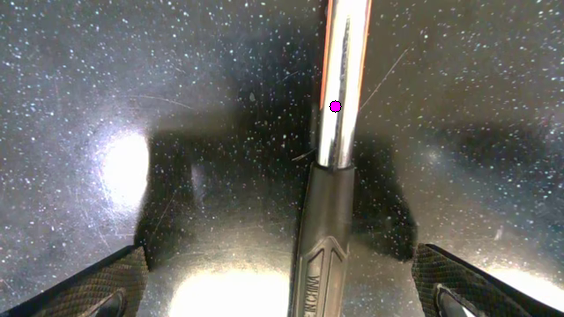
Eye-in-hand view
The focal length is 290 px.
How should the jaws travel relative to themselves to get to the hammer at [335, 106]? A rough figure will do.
2 cm right, 5 cm up, 1 cm forward
